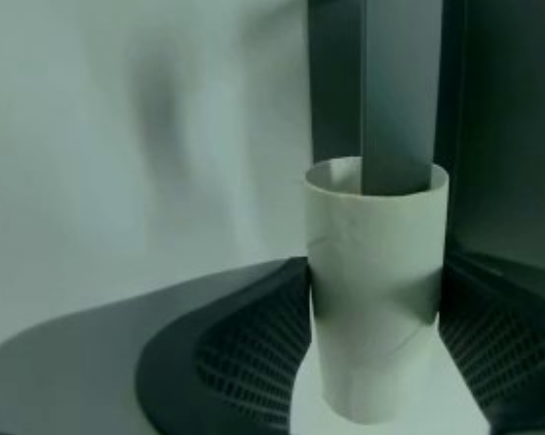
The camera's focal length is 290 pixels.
Prompt: Find the distance between the cardboard tube at pixel 377,271 and the camera.
(a) 7.5 cm (b) 2.2 cm (c) 1.2 cm (d) 4.1 cm
Response: (a) 7.5 cm

Prompt: Does the surface at 310,285 lie beyond 20 cm of the camera?
(a) Yes (b) No
Response: (b) No

Prompt: nearer the camera? the surface at 297,353 or the surface at 130,159
(a) the surface at 297,353 (b) the surface at 130,159
Response: (a) the surface at 297,353

Prompt: Which of the two, the surface at 216,243 or the surface at 89,118, is further from the camera?
(a) the surface at 216,243 (b) the surface at 89,118
Response: (a) the surface at 216,243

Prompt: I want the depth gap: how far behind the surface at 265,312 is the surface at 181,275?
(a) 50.6 cm (b) 108.5 cm (c) 11.0 cm (d) 23.6 cm
Response: (c) 11.0 cm

